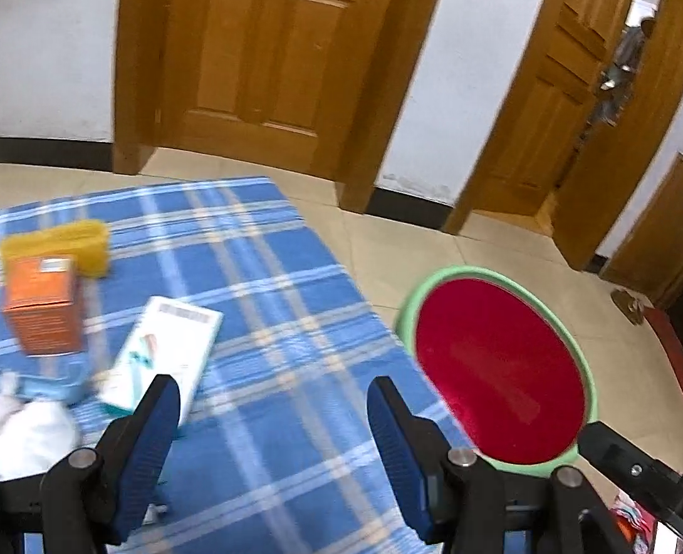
estimated depth of the surface at (203, 84): 1.29 m
closer: the surface at (170, 329) or the blue plaid tablecloth at pixel (271, 295): the surface at (170, 329)
the surface at (123, 407) observed depth: 0.17 m
the surface at (296, 437) depth (from camera): 0.22 m
greater camera distance (the surface at (514, 102), the surface at (29, 481)): the surface at (514, 102)
sensor-to-surface at (357, 298) distance: 0.32 m
